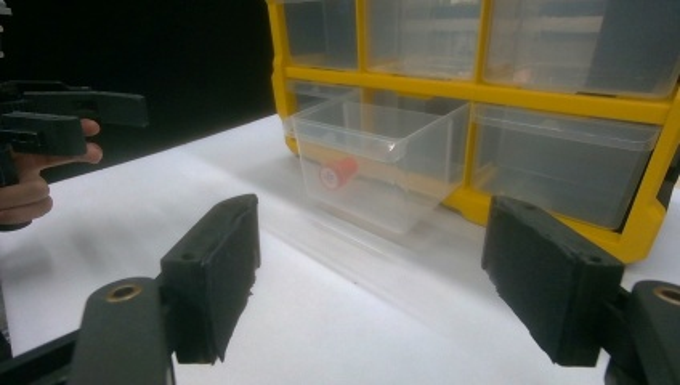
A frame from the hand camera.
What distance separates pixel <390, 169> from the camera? 24.7 cm.
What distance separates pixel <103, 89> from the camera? 49.1 cm.
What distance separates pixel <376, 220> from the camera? 28.5 cm.
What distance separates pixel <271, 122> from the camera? 63.6 cm.
